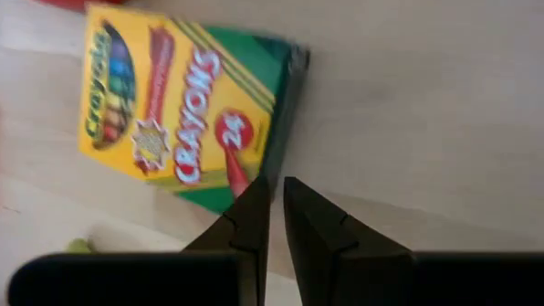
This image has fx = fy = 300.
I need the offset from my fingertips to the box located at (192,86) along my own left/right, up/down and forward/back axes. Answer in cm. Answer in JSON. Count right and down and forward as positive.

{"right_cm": -3.3, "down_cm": -3.5, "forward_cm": 1.8}

